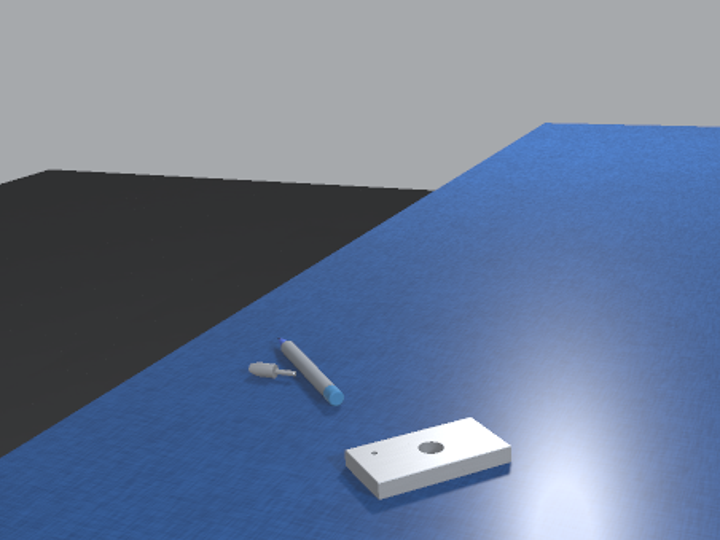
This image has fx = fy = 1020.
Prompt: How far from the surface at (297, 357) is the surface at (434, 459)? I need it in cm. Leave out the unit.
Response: 20

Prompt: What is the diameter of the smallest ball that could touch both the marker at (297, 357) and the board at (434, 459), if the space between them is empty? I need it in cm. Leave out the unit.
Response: 8

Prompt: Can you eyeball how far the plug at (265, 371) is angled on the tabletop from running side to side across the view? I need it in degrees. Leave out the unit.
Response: 23

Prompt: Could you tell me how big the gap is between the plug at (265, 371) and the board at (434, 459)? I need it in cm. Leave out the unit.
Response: 14

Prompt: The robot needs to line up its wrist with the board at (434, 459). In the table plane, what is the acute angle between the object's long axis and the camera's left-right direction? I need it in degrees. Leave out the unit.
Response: 25

